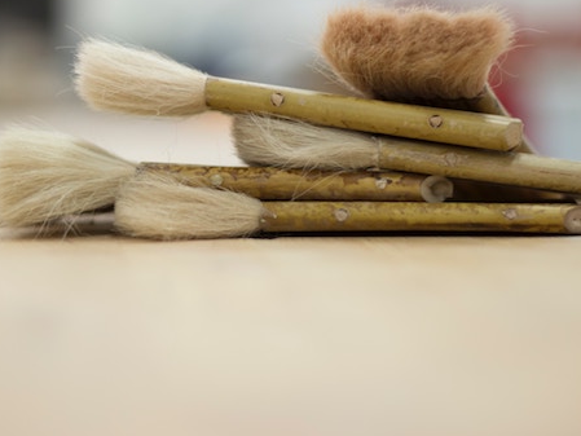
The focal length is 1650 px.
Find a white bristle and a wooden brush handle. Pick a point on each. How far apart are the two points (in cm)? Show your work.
White bristle: pixel (183, 210), depth ≈ 65.1 cm
Wooden brush handle: pixel (366, 115), depth ≈ 64.9 cm
Gap in the image plane ≈ 8.1 cm
Depth gap = 65.1 − 64.9 = 0.2 cm
Straight-line distance = √(gap in the image plane² + depth gap²) = √(8.1² + 0.2²) = 8.1 cm
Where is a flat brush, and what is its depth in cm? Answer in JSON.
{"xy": [98, 177], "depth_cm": 66.0}
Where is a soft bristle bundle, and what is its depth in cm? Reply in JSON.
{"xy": [416, 51], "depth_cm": 63.5}
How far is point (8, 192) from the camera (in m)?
0.662
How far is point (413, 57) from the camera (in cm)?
63.6
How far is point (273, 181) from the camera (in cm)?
65.7
